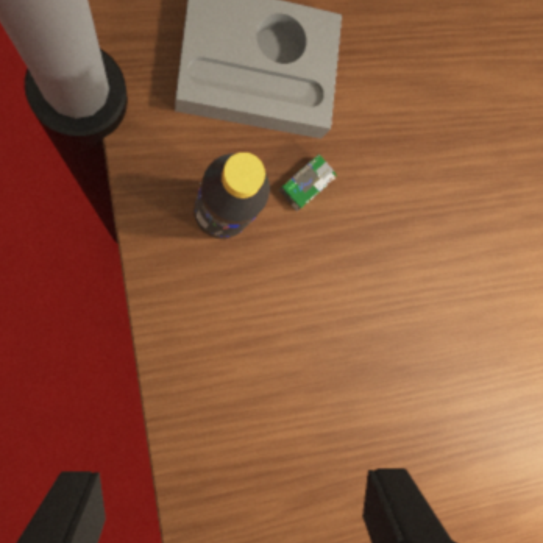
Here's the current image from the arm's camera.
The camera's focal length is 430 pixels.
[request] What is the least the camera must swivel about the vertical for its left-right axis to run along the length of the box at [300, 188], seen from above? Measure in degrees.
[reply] 43 deg.
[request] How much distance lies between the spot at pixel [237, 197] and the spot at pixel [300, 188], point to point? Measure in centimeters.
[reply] 13 cm.
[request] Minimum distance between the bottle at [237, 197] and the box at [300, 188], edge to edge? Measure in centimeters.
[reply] 4 cm.
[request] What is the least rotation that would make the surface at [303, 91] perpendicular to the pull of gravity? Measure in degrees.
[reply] 1 deg.
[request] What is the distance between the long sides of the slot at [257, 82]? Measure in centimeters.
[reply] 3 cm.
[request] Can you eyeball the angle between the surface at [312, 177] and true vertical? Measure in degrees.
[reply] 90 deg.
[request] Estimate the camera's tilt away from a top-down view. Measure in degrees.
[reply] 16 deg.
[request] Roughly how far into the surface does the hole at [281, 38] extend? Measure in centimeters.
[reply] 2 cm.
